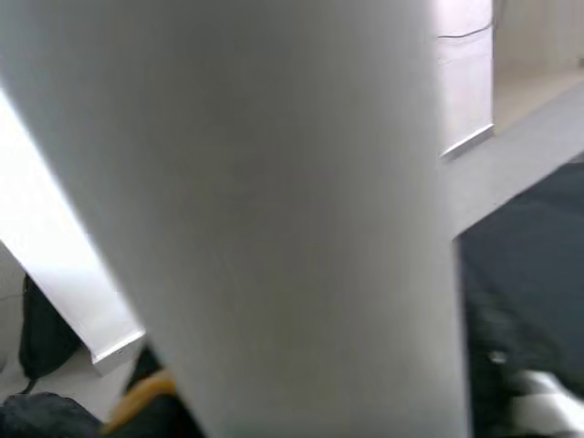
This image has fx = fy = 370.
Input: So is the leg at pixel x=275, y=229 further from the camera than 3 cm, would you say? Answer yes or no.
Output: yes
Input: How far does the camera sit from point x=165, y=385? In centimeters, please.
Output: about 6.7 cm
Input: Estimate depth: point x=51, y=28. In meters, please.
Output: about 0.045 m
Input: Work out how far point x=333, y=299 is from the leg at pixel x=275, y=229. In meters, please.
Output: about 0.014 m
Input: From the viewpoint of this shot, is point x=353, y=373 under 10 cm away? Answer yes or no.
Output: yes
